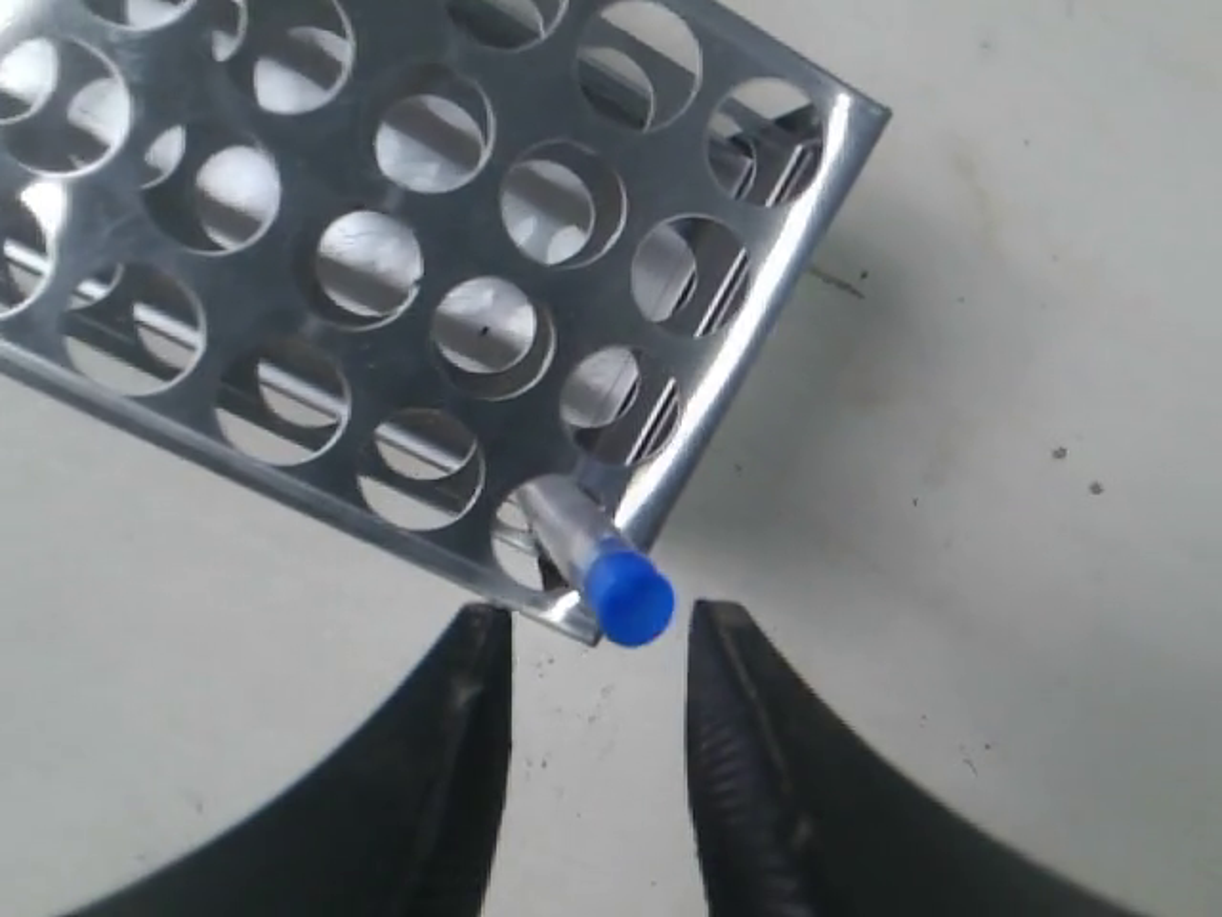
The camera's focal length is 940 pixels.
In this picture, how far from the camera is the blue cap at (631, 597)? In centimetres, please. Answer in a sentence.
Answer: The distance from the camera to the blue cap at (631, 597) is 13.6 cm.
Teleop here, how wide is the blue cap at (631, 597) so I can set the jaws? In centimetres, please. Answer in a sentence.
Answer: For the blue cap at (631, 597), the width is 1.4 cm.
